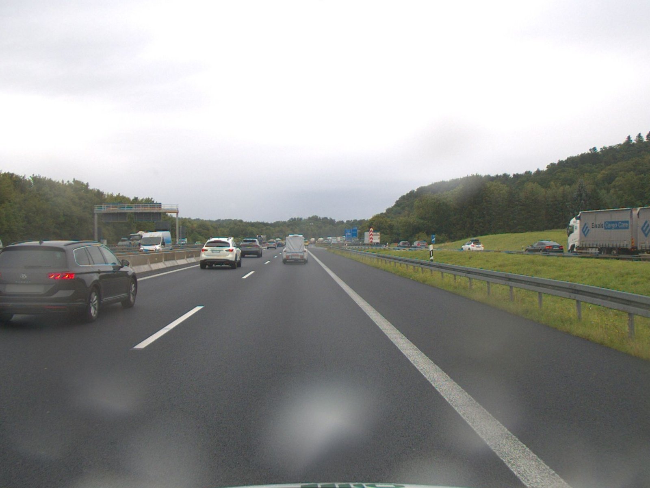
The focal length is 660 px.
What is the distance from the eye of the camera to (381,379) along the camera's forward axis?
7.27m

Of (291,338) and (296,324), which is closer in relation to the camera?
(291,338)

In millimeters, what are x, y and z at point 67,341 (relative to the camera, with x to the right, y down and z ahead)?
(-3888, 1400, 9870)

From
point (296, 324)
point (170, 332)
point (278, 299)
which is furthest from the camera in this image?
point (278, 299)

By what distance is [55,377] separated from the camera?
7327 mm

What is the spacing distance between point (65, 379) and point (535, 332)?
7832 mm

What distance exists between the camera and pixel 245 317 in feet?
43.0

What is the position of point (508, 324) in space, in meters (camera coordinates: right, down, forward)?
(3.43, 1.44, 12.32)

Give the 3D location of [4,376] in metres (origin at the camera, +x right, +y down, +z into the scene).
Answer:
(-3.61, 1.43, 7.37)

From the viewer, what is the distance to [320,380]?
7258mm

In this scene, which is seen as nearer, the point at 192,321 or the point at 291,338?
the point at 291,338

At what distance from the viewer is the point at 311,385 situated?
277 inches

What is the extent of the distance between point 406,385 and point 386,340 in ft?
9.88

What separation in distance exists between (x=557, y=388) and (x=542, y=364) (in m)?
1.35

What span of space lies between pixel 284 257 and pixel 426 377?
122 feet

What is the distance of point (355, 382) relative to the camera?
23.5 feet

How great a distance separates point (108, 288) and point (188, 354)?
484cm

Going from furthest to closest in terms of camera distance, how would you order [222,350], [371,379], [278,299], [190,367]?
1. [278,299]
2. [222,350]
3. [190,367]
4. [371,379]

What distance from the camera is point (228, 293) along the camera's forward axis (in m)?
19.2

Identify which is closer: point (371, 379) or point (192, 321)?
point (371, 379)

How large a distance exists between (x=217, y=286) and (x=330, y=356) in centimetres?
1341

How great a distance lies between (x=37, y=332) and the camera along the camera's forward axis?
10.6 m

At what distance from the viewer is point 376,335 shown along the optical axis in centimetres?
1077
